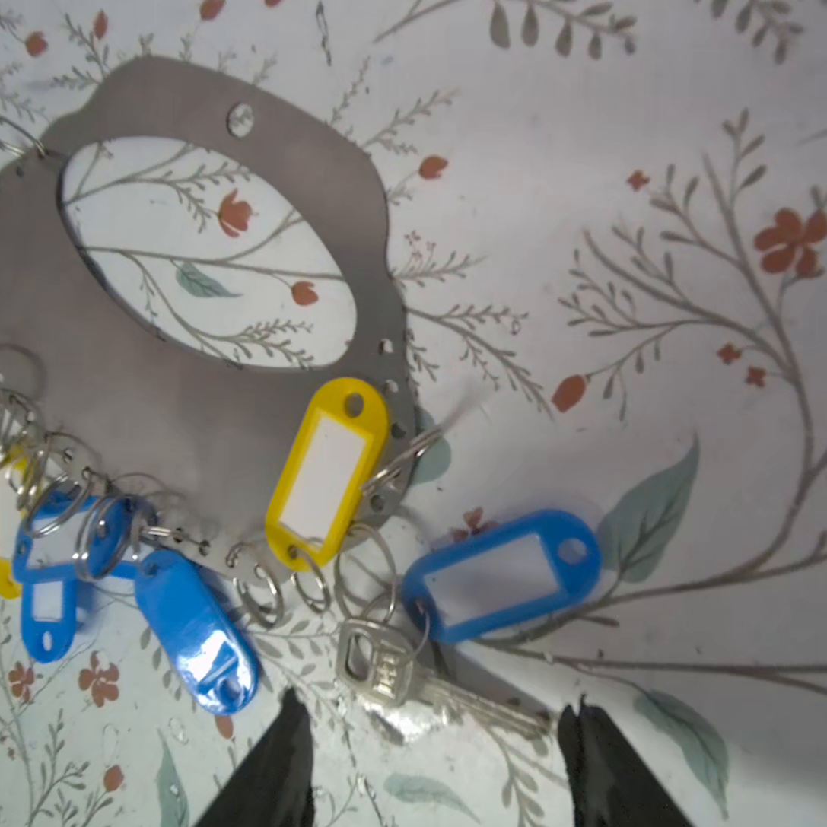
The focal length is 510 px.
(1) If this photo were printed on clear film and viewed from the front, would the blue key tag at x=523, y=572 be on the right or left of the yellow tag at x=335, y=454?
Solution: right
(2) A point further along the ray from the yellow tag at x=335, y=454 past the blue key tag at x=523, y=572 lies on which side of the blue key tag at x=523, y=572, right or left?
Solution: right
